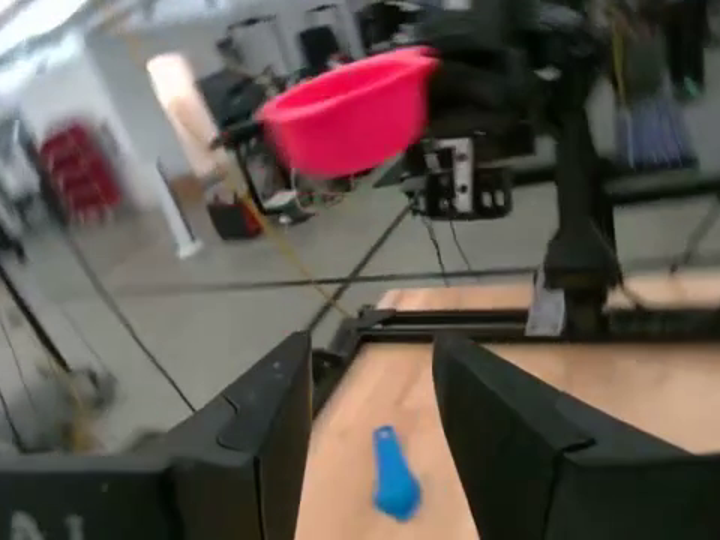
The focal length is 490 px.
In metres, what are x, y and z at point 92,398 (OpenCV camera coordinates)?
(-1.686, 0.807, 2.926)

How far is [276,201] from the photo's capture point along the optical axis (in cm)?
493.4

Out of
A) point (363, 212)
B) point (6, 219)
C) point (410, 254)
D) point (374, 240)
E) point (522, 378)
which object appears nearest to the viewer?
point (522, 378)

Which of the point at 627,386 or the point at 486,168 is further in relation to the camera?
the point at 627,386

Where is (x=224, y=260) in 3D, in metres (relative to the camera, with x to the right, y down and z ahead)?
(-1.259, -0.090, 4.415)

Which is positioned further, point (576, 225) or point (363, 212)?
point (363, 212)

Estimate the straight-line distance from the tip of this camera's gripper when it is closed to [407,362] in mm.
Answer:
710

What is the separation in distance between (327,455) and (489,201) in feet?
1.537

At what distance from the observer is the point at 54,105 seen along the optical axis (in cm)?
454.1

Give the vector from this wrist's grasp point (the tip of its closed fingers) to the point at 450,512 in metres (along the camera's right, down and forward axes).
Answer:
(0.097, 0.247, 0.429)

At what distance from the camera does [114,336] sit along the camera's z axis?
3.655 meters

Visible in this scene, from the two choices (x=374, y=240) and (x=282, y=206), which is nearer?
(x=374, y=240)

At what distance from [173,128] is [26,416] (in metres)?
3.230

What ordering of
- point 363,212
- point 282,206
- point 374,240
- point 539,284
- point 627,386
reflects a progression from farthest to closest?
point 282,206, point 363,212, point 374,240, point 539,284, point 627,386

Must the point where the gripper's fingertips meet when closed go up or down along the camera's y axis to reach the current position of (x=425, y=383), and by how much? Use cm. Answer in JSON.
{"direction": "down", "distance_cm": 15.2}

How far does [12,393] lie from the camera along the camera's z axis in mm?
3036

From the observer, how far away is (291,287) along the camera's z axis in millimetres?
3470

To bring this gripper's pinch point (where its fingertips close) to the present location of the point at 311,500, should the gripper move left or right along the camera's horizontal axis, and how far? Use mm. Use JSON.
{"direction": "left", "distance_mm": 65}

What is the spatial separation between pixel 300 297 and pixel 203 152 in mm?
2403

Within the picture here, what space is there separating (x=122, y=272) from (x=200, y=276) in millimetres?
1331

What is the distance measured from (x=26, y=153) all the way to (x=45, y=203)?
0.497m

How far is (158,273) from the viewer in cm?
461.2

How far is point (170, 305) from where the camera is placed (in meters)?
3.843

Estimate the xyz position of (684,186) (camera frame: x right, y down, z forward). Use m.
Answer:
(0.608, -0.156, 0.948)

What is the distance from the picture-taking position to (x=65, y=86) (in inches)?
179.57

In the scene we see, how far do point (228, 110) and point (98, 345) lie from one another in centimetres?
243.0

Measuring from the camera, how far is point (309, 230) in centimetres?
443.0
